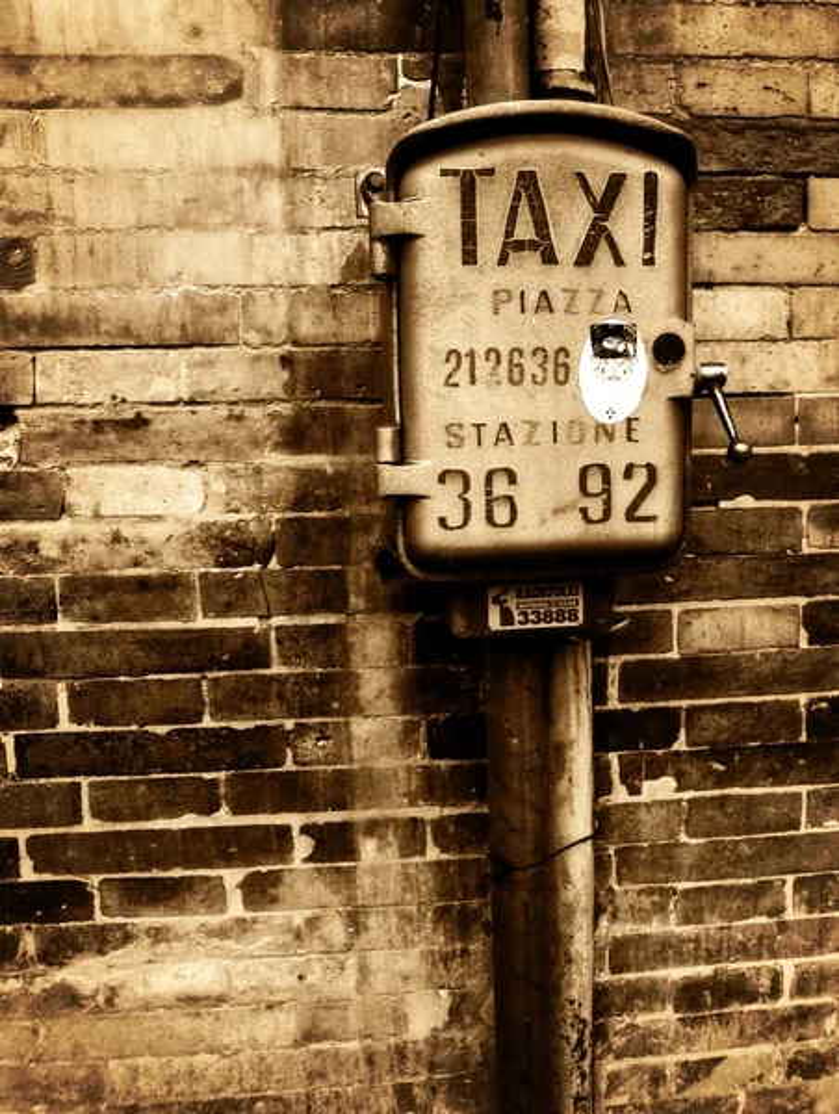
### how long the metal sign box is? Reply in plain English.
At full length, the metal sign box measures close to 414 millimeters.

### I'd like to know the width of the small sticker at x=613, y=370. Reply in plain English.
The breadth of the small sticker at x=613, y=370 is about 60 millimeters.

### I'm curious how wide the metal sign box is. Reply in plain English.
The metal sign box is roughly 266 millimeters across.

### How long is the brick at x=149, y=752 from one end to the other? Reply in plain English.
Physically, the brick at x=149, y=752 is about 286 millimeters in length.

